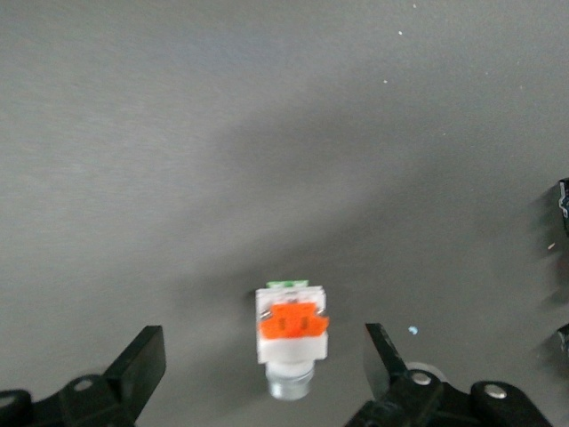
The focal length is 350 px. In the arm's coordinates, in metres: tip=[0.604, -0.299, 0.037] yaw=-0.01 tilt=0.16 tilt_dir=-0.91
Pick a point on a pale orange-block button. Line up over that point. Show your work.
Pale orange-block button: at (292, 333)
Spot straight below the gripper: (264, 330)
Gap right in the picture ≈ 0.014 m
Gap up in the picture ≈ -0.003 m
Picture right, in the arm's axes = (cos(yaw), sin(yaw)) = (cos(-0.01), sin(-0.01)) = (1.000, -0.010)
Picture up, in the arm's axes = (-sin(yaw), cos(yaw)) = (0.010, 1.000)
Move = gap right · picture right + gap up · picture up = 0.014 · (1.000, -0.010) + (-0.003) · (0.010, 1.000) = (0.014, -0.003) m
Target = tip + move = (0.604, -0.299) + (0.014, -0.003) = (0.618, -0.302) m
Distance to move = √(0.014² + (-0.003)²) = 0.014 m
Already lined up (within 0.02 m)? 0.014 < 0.02, so yes
